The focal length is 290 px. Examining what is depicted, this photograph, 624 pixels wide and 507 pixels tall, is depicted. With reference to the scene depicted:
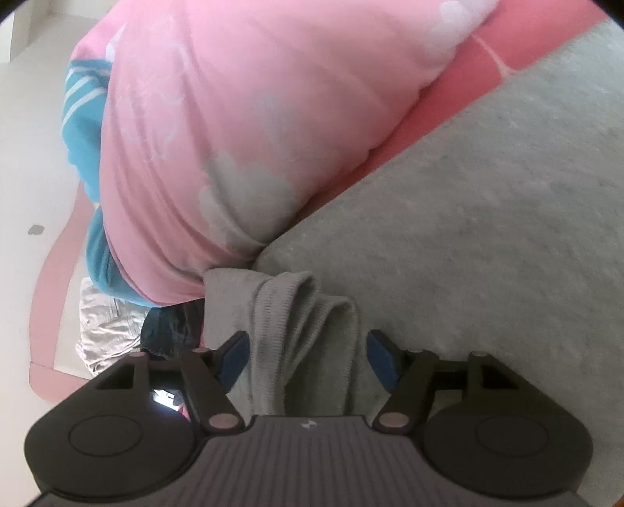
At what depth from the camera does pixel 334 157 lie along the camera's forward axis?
0.590 feet

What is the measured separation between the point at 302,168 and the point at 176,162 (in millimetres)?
98

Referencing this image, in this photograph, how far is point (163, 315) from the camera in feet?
1.59

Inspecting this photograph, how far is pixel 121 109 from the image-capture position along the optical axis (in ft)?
0.63

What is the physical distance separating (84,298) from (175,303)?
424 millimetres

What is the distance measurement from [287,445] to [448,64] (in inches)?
8.18

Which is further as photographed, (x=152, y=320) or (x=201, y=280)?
(x=152, y=320)

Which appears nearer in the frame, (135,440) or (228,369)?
(135,440)

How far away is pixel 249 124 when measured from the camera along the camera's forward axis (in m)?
0.17

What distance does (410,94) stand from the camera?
148 mm

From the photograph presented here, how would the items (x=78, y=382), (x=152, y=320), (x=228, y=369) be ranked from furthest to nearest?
1. (x=78, y=382)
2. (x=152, y=320)
3. (x=228, y=369)

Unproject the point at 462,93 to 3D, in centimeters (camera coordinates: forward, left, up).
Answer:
(14.3, -9.6, 11.1)

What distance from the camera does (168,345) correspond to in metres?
0.45

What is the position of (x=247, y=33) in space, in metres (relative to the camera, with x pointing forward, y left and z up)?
(0.130, 0.039, 0.140)

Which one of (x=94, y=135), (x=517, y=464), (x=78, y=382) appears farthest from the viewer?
(x=78, y=382)

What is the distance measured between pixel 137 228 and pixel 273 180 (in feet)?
0.48

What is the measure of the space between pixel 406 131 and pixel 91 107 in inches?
12.58

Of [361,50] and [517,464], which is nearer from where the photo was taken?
[517,464]

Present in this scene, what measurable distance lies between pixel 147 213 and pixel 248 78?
150mm

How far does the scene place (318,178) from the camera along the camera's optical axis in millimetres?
193

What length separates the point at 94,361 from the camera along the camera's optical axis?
47.4 centimetres

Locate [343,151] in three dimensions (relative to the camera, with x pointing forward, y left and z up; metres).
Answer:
(0.177, -0.021, 0.075)

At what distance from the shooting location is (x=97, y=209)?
0.26m
